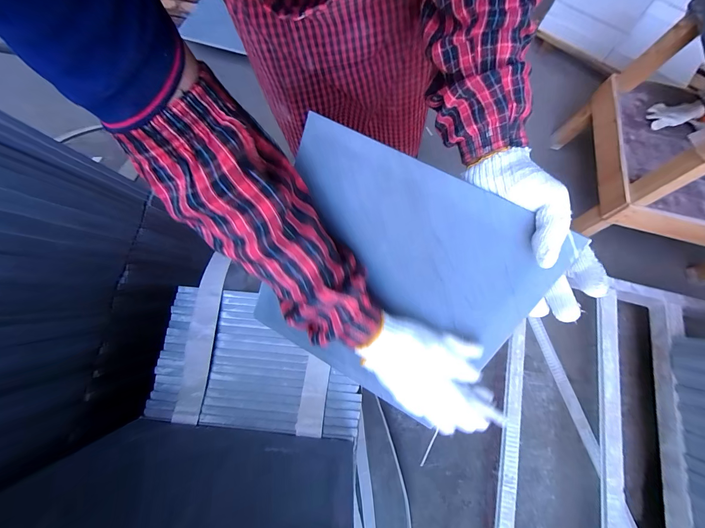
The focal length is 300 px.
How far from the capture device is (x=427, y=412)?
366 mm

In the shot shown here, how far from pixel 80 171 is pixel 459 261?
0.478m

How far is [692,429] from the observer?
0.737 metres

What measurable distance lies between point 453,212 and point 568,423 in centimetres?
97.8

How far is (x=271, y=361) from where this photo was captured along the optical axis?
45.5 centimetres

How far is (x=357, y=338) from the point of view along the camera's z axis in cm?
30.9

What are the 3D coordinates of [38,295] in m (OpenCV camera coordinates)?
(-0.346, 0.035, 0.327)

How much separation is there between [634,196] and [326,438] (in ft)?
3.131

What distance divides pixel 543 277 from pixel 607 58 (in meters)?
1.708

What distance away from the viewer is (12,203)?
30.5 centimetres

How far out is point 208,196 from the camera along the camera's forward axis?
8.29 inches

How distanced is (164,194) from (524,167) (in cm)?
30.5

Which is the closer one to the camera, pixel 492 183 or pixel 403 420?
pixel 492 183

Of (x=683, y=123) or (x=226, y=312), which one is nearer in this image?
(x=226, y=312)

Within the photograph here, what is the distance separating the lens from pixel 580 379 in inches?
36.83

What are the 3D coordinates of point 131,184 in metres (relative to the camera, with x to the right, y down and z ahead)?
(-0.349, -0.126, 0.470)

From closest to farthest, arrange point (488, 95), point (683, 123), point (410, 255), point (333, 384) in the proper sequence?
1. point (488, 95)
2. point (410, 255)
3. point (333, 384)
4. point (683, 123)

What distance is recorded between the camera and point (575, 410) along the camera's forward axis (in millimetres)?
918

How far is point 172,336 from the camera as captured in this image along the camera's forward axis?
1.512ft

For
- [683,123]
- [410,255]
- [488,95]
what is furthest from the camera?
[683,123]

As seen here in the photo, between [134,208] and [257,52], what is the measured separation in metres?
0.316

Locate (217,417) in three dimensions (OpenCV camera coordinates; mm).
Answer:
(-195, 221, 428)

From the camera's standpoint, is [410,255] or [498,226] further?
[410,255]
